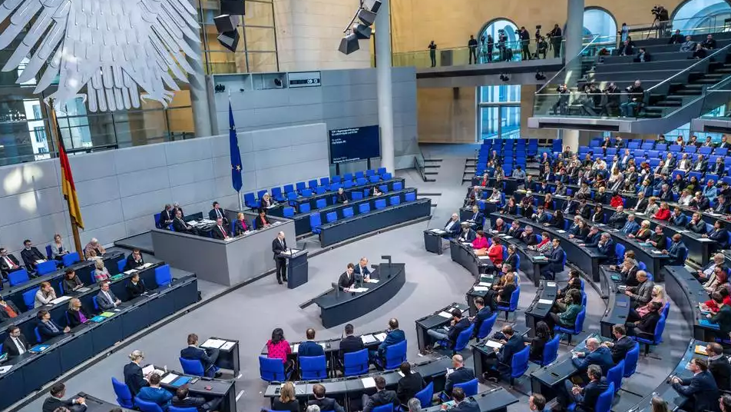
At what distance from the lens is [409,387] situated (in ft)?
24.9

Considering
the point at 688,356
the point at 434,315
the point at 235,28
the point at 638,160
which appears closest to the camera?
the point at 688,356

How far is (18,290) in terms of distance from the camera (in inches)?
450

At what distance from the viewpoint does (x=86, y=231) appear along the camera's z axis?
52.5 feet

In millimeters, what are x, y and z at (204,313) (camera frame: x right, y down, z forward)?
(-3578, 2399, 12322)

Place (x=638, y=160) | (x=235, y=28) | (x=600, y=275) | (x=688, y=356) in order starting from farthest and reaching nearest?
(x=638, y=160) > (x=235, y=28) > (x=600, y=275) > (x=688, y=356)

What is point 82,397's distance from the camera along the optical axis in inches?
297

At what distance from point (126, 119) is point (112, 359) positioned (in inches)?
426

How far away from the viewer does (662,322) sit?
30.4 feet

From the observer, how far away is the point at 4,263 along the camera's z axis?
41.5ft

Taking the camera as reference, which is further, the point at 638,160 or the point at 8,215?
the point at 638,160

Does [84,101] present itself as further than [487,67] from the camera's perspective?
No

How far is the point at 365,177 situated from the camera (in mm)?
21648

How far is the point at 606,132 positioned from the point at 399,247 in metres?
14.7

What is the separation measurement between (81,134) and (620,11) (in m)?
23.4

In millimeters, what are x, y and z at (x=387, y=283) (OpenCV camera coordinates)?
(476, 1698, 12300)

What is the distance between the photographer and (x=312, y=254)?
1619cm

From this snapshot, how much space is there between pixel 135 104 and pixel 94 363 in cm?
816

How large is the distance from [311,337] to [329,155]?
1533 cm

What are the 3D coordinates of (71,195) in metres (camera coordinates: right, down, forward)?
(-6.96, -0.24, 13.13)

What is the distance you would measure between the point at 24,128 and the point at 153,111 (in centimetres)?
440

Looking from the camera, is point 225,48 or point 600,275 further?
point 225,48

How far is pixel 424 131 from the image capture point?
33994 mm
